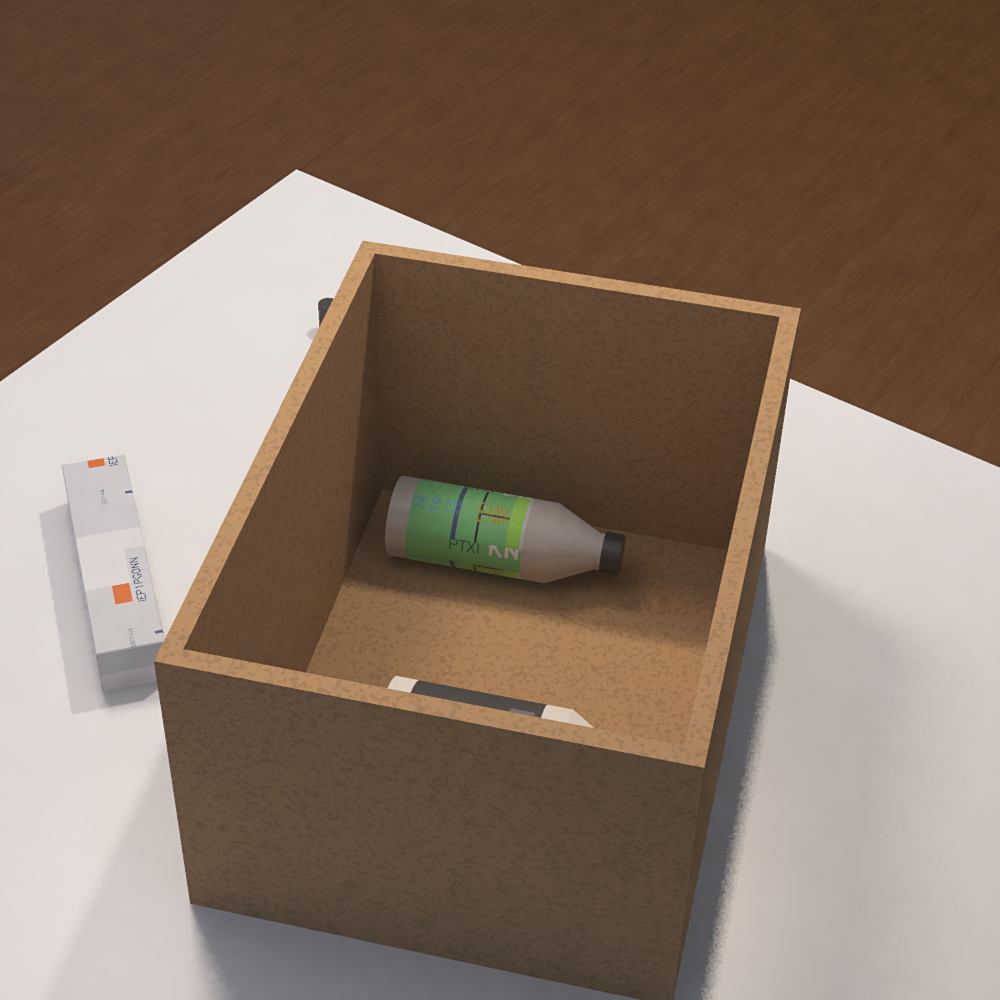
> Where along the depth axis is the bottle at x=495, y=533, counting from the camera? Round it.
around 1.4 m
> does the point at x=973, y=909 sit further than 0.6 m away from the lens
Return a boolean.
true
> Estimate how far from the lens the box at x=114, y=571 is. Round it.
around 1.4 m
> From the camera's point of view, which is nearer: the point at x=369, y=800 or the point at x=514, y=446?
the point at x=369, y=800
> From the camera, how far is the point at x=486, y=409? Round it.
around 1.4 m
